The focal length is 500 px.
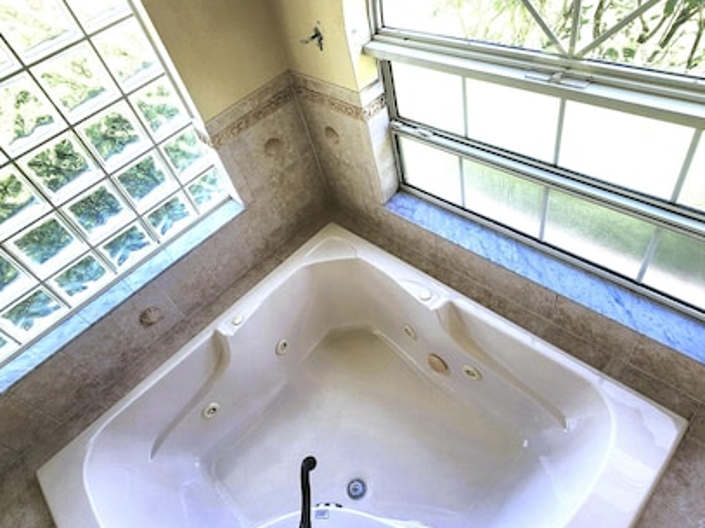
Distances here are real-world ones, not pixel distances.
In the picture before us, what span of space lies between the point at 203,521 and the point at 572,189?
2.03m

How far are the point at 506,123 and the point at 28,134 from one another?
1693mm

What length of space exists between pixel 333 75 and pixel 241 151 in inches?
21.4

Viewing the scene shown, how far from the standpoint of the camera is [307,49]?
2014 mm

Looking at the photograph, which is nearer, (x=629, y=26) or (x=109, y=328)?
(x=629, y=26)

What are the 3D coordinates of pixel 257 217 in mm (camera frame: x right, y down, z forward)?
(-471, -235, 2467)

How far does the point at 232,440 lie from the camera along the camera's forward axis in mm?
2469

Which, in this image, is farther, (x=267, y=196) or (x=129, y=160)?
(x=267, y=196)

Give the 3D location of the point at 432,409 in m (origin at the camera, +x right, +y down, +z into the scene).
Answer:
(0.39, 0.71, 2.43)

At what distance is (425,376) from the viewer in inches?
99.7

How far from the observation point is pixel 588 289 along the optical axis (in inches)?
75.6

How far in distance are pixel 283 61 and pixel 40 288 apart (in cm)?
138

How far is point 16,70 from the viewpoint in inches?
63.1

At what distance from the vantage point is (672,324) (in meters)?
1.76

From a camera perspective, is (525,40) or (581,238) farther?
(581,238)

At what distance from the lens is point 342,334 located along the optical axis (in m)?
2.76

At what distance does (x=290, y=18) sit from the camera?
1969 mm

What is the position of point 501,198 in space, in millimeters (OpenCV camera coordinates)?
(627, -278, 2067)

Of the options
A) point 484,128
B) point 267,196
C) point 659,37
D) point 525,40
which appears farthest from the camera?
point 267,196

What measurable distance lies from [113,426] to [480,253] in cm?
173

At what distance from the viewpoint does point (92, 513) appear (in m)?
1.87

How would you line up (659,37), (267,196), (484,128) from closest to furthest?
(659,37) → (484,128) → (267,196)

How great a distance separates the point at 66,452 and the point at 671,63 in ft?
8.17
